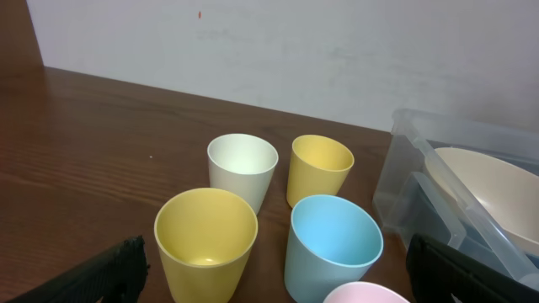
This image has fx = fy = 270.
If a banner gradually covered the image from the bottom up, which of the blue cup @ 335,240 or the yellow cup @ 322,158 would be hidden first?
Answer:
the blue cup
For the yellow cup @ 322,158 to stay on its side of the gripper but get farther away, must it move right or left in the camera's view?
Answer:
right
